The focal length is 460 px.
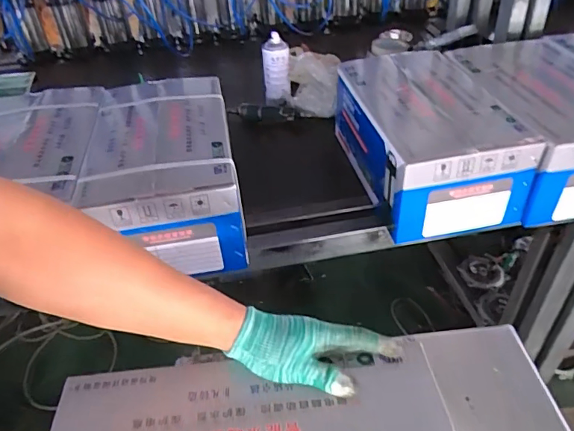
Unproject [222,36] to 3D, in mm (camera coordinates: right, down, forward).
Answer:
(-207, -570, 1466)

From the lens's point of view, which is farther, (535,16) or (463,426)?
(535,16)

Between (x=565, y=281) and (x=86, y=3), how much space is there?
1452 millimetres

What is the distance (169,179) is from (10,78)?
0.898 meters

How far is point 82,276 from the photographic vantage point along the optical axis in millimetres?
413

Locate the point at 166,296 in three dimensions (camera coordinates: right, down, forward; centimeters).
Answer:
(-11.6, 7.8, 44.8)

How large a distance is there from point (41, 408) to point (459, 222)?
1.363 meters

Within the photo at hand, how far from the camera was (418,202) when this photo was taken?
2.417 feet

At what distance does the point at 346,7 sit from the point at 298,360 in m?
1.262

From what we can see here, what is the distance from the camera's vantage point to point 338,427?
453mm

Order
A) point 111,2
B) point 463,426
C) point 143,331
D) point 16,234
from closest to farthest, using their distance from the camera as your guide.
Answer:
point 16,234
point 143,331
point 463,426
point 111,2

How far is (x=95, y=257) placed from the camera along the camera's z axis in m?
0.421

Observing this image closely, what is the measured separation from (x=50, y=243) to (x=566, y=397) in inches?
60.41

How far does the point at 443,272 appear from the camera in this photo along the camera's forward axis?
1.620 meters

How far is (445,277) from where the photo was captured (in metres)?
1.578

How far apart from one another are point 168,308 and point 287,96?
2.590 ft

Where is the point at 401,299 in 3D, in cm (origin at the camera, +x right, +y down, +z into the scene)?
(40.4, 29.8, 164.5)

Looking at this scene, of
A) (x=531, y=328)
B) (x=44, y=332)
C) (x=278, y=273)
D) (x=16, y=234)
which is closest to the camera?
(x=16, y=234)

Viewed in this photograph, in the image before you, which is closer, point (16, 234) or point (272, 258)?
point (16, 234)

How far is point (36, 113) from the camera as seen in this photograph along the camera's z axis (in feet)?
2.885

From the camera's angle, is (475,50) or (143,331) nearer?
(143,331)

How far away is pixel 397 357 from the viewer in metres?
0.501

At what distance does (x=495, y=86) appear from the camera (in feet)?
3.063
